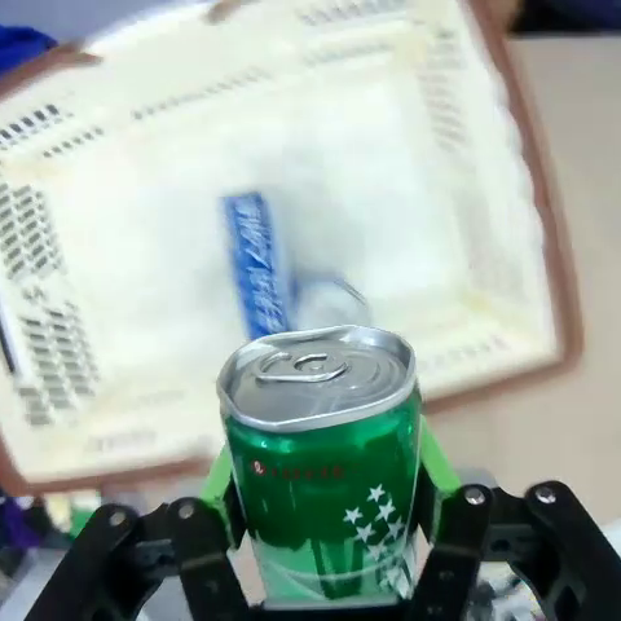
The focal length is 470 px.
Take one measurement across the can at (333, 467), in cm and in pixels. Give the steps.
Actual size: about 4.6 cm
Edge pixels: (234, 480), (419, 456)
Apparent size = sqrt((419 - 234)^2 + (480 - 456)^2) = 187 px
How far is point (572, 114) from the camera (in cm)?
40.1
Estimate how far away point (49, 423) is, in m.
0.327
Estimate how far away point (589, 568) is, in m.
0.072
